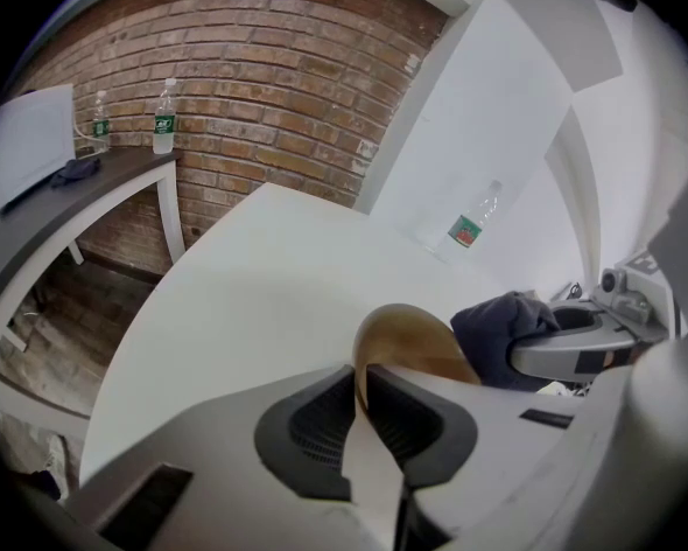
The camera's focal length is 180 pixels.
If I'm looking through this camera, how far away is the spot at [425, 294]? Somewhere near 26.1 cm.
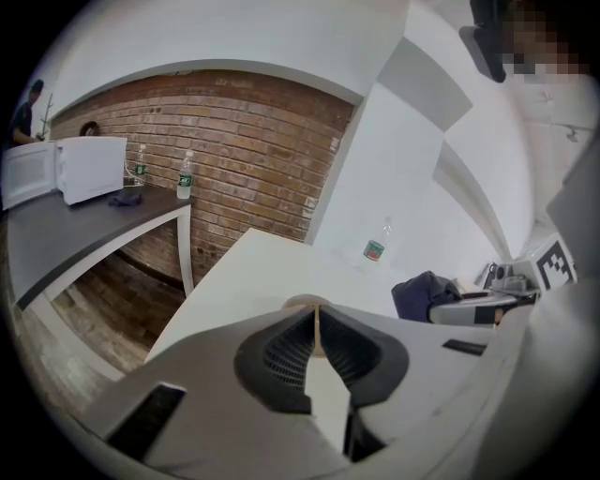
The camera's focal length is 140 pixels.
If I'm looking through this camera, how far away is the spot at [305, 121]? Somewhere near 52.4 cm.
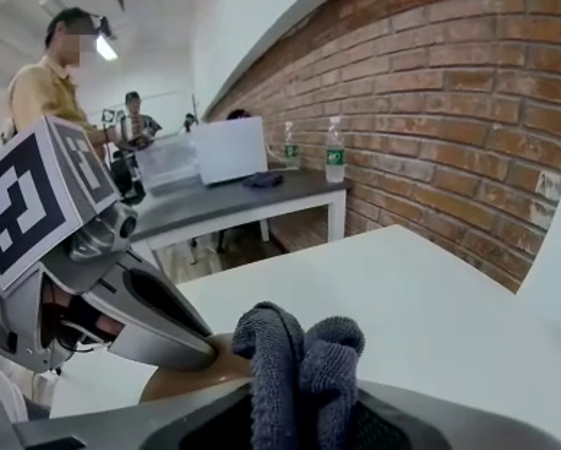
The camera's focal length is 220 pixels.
If I'm looking through this camera, how far away is the spot at [314, 271]? Somewhere near 29.9 cm.
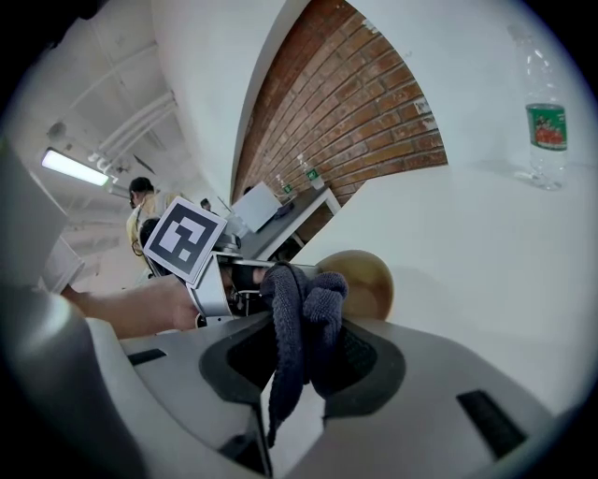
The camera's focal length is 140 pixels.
If I'm looking through this camera, how far away is the spot at [385, 153]? Somewhere near 46.2 cm.
